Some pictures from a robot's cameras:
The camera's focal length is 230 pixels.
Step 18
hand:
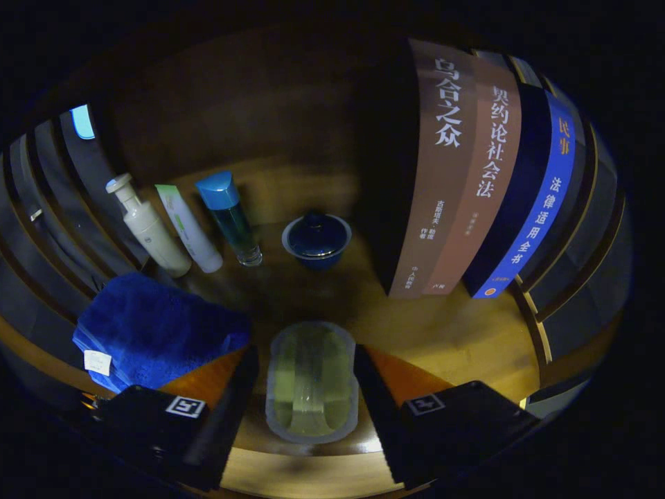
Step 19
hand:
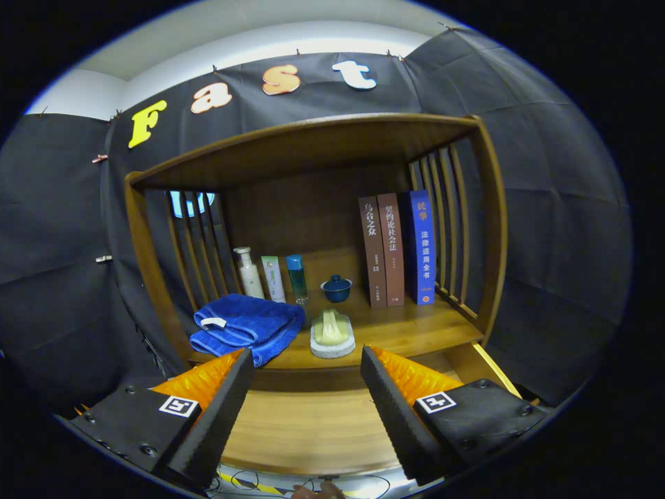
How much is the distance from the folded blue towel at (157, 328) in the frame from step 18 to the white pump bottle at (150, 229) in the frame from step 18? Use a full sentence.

The distance separating the folded blue towel at (157, 328) in the frame from step 18 and the white pump bottle at (150, 229) in the frame from step 18 is roughly 143 millimeters.

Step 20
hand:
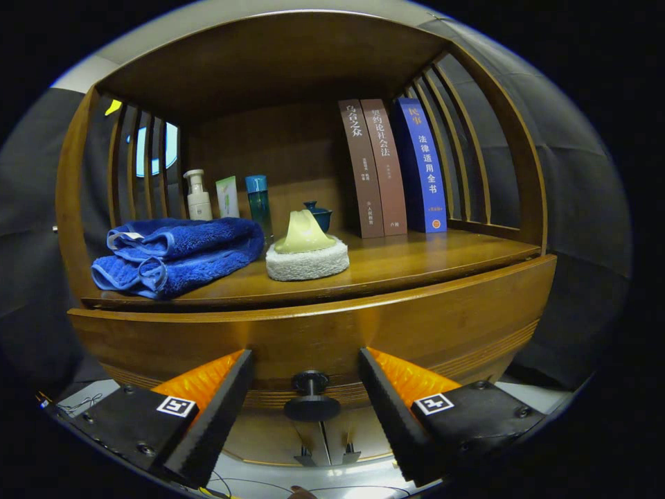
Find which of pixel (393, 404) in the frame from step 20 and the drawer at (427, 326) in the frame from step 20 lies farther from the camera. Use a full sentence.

For pixel (393, 404) in the frame from step 20 versus the drawer at (427, 326) in the frame from step 20, the deeper object is the drawer at (427, 326) in the frame from step 20.

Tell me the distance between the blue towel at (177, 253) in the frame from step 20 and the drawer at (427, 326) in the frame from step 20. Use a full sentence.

The distance from the blue towel at (177, 253) in the frame from step 20 to the drawer at (427, 326) in the frame from step 20 is 211 millimeters.

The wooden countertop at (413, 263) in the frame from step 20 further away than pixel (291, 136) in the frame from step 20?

No.

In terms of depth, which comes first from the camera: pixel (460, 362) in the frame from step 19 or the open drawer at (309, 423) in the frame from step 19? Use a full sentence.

In the comparison between pixel (460, 362) in the frame from step 19 and the open drawer at (309, 423) in the frame from step 19, the closer to the camera is the open drawer at (309, 423) in the frame from step 19.

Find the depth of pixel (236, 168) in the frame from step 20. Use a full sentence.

Pixel (236, 168) in the frame from step 20 appears at a camera distance of 443 millimeters.

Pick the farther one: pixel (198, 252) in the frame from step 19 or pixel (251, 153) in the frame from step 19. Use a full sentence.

Of pixel (198, 252) in the frame from step 19 and pixel (251, 153) in the frame from step 19, the more remote from the camera is pixel (198, 252) in the frame from step 19.

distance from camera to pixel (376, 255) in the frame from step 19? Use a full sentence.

The picture puts pixel (376, 255) in the frame from step 19 at a depth of 451 millimeters.

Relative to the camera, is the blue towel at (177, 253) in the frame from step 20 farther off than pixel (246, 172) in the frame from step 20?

No.

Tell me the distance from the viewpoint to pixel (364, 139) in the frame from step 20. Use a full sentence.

As far as I can tell, pixel (364, 139) in the frame from step 20 is 306 millimeters from the camera.

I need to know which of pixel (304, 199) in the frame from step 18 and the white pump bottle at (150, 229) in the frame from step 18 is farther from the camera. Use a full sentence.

Given pixel (304, 199) in the frame from step 18 and the white pump bottle at (150, 229) in the frame from step 18, the farther one from the lens is pixel (304, 199) in the frame from step 18.

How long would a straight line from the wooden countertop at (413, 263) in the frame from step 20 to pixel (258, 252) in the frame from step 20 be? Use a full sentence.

The vector from the wooden countertop at (413, 263) in the frame from step 20 to pixel (258, 252) in the frame from step 20 has a length of 190 millimeters.

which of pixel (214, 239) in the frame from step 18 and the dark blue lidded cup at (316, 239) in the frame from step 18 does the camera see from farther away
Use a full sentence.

Ranking pixel (214, 239) in the frame from step 18 and the dark blue lidded cup at (316, 239) in the frame from step 18 by depth, the farther comes out as pixel (214, 239) in the frame from step 18.

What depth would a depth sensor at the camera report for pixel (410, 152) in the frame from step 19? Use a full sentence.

Along the camera's viewing axis, pixel (410, 152) in the frame from step 19 is 426 millimeters out.

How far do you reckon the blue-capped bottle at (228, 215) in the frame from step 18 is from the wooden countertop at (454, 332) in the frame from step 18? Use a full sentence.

The blue-capped bottle at (228, 215) in the frame from step 18 and the wooden countertop at (454, 332) in the frame from step 18 are 268 millimeters apart.

